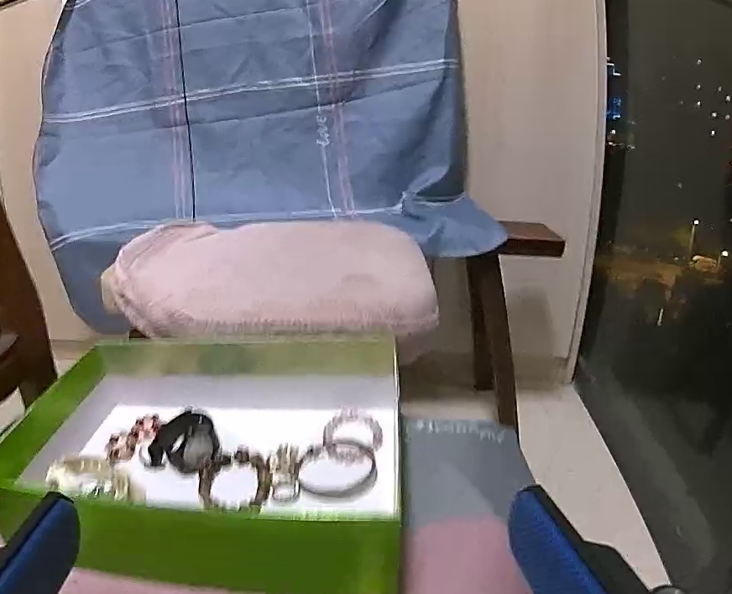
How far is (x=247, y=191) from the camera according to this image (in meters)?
1.051

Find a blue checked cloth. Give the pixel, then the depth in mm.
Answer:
(256,80), 1016 mm

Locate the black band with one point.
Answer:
[189, 445]

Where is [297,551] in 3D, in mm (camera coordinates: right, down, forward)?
(-33, 131, 242)

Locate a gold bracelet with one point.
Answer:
[92,478]

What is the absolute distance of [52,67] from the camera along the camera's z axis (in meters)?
0.930

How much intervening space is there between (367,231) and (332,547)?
1.819 feet

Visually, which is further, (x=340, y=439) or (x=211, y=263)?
(x=211, y=263)

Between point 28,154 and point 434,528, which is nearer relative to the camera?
point 434,528

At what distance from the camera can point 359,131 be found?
41.41 inches

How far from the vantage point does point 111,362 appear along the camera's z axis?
1.411 ft

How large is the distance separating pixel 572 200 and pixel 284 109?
26.64 inches

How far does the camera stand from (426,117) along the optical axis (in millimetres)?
1024

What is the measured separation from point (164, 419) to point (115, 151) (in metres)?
0.799

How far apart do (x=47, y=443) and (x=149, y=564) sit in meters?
0.154

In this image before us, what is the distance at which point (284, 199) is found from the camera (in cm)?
106.0

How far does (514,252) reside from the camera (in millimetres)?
956

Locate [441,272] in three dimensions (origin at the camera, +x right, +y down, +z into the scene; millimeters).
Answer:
(177, -60, 1214)

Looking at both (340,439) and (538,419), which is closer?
(340,439)

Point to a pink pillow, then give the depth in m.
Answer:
[273, 285], 0.531 m

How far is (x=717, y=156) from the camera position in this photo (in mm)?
712
